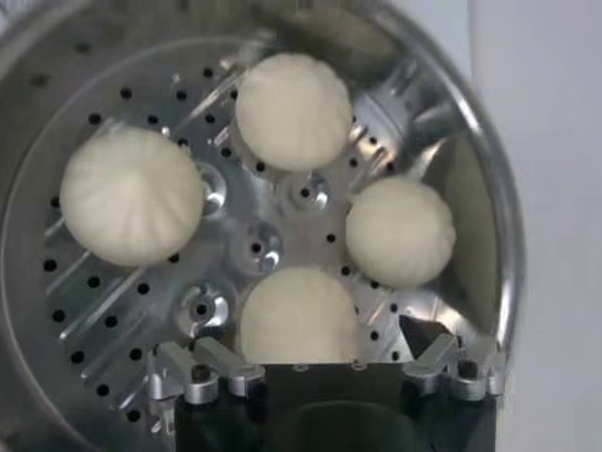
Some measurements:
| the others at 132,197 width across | 7.3 cm. |
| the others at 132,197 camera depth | 20.1 cm. |
